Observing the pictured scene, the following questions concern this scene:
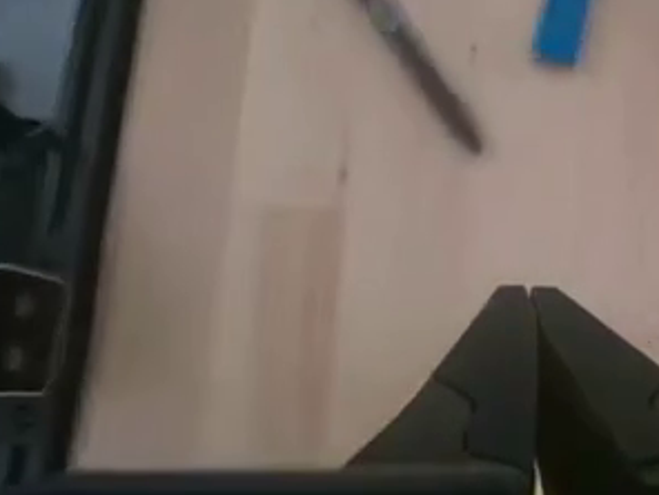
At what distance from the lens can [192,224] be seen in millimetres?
302

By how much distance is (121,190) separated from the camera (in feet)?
1.022

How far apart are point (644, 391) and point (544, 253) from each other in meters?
0.212

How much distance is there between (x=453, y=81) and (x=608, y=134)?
0.222 ft

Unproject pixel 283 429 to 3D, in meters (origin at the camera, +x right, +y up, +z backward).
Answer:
(-0.015, -0.067, -0.279)

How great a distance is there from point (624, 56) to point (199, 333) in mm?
204

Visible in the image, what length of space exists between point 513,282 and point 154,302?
0.139 meters

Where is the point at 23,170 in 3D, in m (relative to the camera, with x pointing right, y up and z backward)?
(-0.110, 0.029, -0.290)

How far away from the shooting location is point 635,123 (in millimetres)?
274

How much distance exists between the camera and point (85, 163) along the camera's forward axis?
12.22 inches

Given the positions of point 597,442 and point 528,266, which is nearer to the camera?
point 597,442

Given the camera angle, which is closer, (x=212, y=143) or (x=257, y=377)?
(x=257, y=377)

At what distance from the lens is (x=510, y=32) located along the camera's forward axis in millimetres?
291

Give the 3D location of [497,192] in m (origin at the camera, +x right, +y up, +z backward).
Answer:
(0.067, 0.022, -0.280)

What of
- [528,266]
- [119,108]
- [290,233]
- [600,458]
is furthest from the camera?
[119,108]

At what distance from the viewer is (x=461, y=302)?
0.900 ft

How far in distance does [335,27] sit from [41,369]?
6.78 inches

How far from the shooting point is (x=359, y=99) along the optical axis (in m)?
0.299

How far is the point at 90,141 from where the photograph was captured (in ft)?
1.028

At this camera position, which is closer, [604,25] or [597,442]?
[597,442]

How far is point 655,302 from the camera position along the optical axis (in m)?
0.259

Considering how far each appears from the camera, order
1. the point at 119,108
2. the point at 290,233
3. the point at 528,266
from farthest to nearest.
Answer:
the point at 119,108, the point at 290,233, the point at 528,266

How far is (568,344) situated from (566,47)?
0.232 metres
